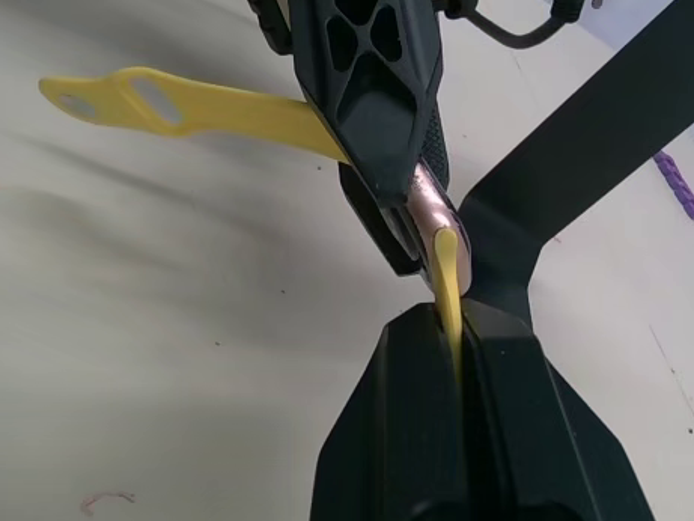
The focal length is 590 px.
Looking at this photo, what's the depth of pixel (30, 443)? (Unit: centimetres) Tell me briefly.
From the viewpoint of this photo, pixel (30, 443) is 12.9 cm away.
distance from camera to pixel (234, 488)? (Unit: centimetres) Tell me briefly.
Looking through the camera, pixel (234, 488) is about 14.7 cm away.
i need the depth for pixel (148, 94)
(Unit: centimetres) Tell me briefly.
From the viewpoint of this photo, pixel (148, 94) is 12.9 cm away.
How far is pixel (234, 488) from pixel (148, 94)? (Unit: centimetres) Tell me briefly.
Going straight from pixel (234, 488) to pixel (148, 94) covers 9.5 cm.
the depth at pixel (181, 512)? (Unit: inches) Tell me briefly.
Pixel (181, 512) sits 5.4 in from the camera.
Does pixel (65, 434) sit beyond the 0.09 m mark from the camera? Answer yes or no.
Yes.
